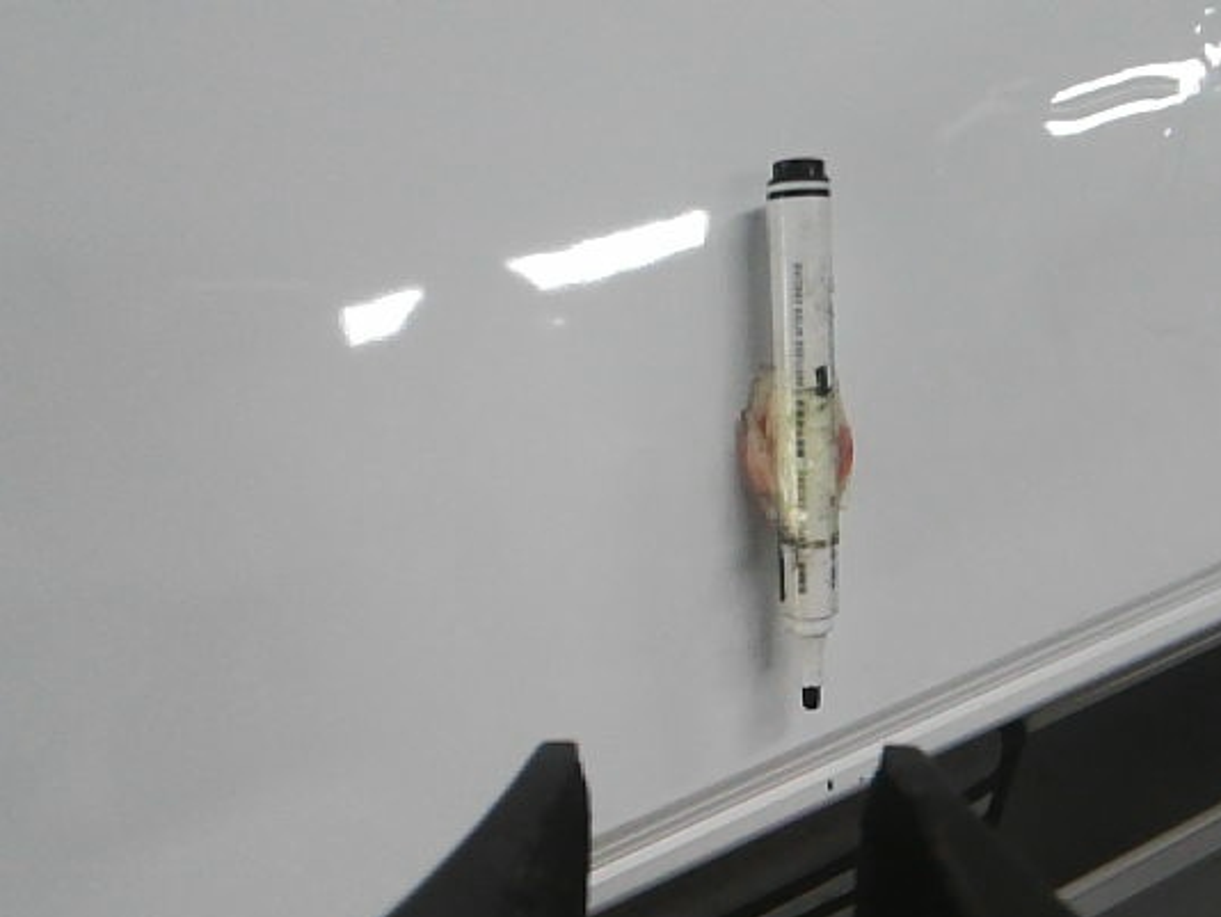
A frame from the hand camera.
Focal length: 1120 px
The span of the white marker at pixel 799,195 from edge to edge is 0.016 metres.
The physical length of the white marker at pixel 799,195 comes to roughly 0.139 metres.
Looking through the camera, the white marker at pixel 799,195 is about 0.270 metres away.
